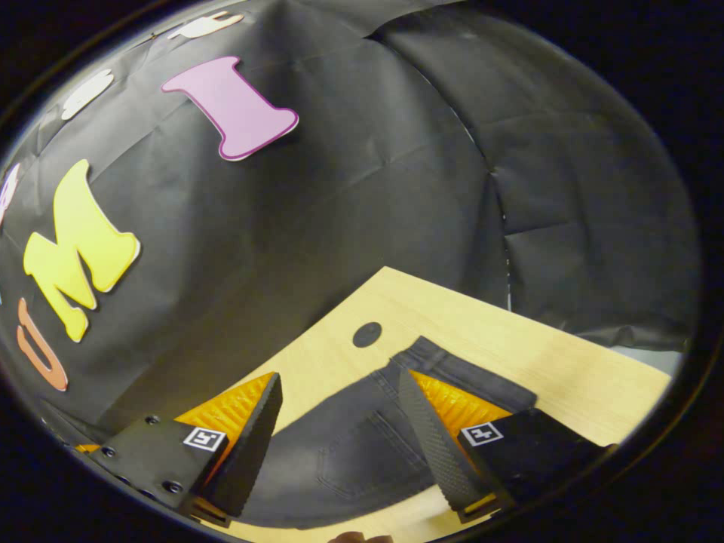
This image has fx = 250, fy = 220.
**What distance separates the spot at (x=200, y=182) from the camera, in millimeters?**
Close to 307 millimeters.

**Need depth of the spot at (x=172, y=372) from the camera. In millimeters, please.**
Maybe 351 millimeters.

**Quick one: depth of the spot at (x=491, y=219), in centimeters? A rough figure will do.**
59 centimeters.

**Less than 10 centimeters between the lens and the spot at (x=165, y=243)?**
Nope.

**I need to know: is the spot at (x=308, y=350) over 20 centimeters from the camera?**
Yep.

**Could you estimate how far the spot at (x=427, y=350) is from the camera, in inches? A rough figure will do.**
The spot at (x=427, y=350) sits about 11 inches away.

